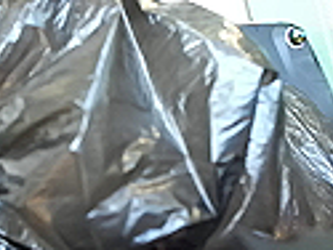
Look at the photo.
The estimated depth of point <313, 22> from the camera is 71.7 cm.
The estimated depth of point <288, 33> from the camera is 59.6 cm.
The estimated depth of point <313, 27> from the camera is 71.9 cm.
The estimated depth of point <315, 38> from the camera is 71.6 cm.
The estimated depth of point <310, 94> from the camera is 58.3 cm.
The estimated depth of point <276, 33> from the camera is 58.7 cm.
